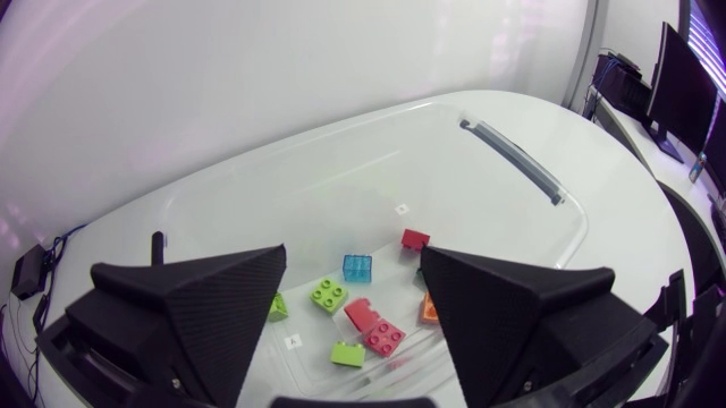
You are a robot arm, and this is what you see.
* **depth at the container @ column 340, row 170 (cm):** 23
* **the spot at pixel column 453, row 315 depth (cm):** 8
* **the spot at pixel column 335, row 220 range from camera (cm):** 26
